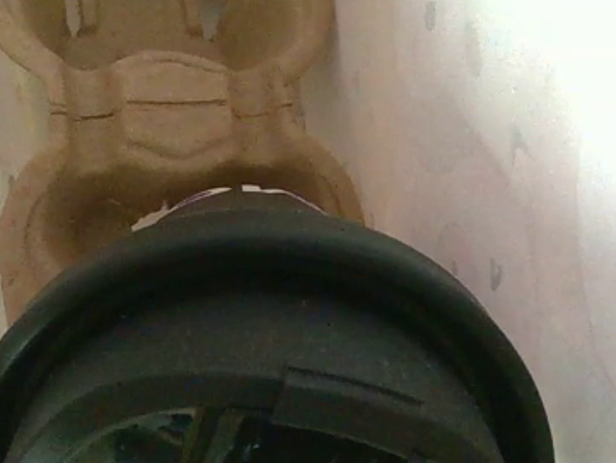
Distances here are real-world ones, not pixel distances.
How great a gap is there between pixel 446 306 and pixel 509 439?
0.023 metres

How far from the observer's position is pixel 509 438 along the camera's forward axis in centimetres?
9.2

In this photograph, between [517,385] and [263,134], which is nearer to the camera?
[517,385]

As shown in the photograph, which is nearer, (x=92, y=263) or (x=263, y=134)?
(x=92, y=263)

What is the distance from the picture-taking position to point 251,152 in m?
0.174

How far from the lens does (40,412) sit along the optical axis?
0.071 metres

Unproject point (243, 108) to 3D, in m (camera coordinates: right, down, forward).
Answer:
(-0.017, -0.031, 0.174)

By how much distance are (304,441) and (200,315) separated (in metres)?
0.019

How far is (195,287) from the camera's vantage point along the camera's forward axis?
3.21 inches

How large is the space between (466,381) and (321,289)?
0.94 inches

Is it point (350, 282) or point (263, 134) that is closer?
point (350, 282)

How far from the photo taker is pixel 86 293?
79mm

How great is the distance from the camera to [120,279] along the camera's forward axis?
0.079 meters

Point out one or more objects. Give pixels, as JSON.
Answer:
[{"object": "carrier", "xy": [154, 87]}]

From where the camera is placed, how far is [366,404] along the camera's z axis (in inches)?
2.68

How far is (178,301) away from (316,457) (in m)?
0.024

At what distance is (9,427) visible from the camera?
0.084m

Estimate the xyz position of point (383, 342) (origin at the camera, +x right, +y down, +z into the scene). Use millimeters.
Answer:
(9, 13, 79)
